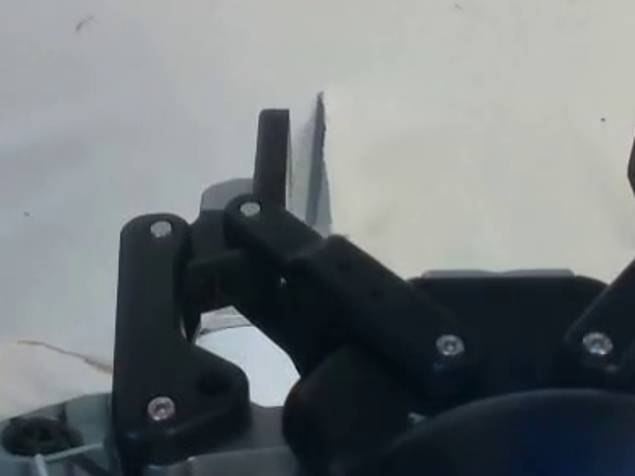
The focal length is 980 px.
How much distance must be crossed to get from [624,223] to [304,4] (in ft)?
1.012

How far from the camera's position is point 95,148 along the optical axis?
67.2 cm

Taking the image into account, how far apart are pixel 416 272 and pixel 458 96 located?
0.165 metres

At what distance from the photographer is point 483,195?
0.720 m

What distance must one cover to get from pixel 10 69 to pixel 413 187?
283mm

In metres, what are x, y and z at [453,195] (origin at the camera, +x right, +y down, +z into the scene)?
(0.099, -0.031, 0.718)

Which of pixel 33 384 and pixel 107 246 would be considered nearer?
pixel 107 246

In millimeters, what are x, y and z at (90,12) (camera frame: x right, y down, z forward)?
(-137, -136, 603)

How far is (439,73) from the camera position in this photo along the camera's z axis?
645 mm

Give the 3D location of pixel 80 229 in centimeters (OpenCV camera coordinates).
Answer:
(-17.2, -0.6, 72.2)

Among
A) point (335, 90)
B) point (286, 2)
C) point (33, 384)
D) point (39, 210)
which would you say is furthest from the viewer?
point (33, 384)

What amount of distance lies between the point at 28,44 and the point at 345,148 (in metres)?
0.214

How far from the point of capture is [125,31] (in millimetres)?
613

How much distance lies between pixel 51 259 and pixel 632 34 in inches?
17.23

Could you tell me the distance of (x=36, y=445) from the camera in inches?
34.15

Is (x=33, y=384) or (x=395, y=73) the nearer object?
(x=395, y=73)

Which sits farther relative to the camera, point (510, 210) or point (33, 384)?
point (33, 384)

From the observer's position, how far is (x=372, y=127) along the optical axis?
67.2 cm

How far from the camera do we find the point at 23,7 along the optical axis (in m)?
0.599

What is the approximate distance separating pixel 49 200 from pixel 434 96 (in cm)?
27.8

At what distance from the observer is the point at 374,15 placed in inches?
24.17

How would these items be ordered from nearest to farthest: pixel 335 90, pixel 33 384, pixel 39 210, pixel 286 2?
pixel 286 2, pixel 335 90, pixel 39 210, pixel 33 384

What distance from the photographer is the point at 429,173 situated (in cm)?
70.3
